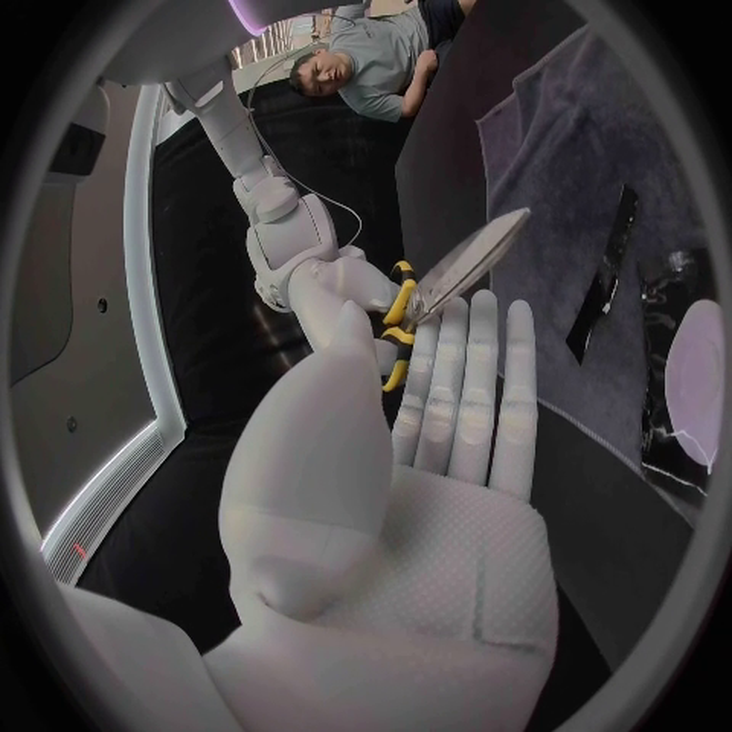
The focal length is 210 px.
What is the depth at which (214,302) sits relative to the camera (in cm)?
108.1

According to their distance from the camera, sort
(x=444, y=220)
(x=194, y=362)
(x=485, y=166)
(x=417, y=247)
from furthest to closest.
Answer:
(x=194, y=362) → (x=417, y=247) → (x=444, y=220) → (x=485, y=166)

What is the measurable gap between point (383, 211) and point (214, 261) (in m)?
1.087

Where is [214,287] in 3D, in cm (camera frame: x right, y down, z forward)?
(-98.4, -40.7, 105.3)

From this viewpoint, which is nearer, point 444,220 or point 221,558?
point 444,220

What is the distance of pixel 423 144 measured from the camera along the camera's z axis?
0.349 meters

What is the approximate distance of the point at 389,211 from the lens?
1.142m

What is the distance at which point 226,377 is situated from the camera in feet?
4.105

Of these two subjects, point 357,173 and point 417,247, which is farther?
point 357,173

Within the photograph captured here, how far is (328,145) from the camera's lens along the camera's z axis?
96.7 cm

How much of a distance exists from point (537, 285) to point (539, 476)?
0.188 m

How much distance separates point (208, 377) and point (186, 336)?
0.922 ft

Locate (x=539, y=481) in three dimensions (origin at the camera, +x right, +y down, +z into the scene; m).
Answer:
(0.217, 0.117, 0.197)

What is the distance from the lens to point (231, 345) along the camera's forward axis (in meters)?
1.194

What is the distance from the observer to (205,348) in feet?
3.762

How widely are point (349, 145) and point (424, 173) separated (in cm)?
99.2

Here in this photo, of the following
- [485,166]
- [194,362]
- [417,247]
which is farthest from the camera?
[194,362]

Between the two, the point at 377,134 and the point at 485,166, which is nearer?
the point at 485,166

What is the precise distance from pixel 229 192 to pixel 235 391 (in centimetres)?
105.8

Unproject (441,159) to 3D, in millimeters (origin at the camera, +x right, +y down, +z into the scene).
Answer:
(137, -319, 304)

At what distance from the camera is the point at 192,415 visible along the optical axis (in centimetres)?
126.0

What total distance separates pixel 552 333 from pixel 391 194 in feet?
4.149

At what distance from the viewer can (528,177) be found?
0.477ft
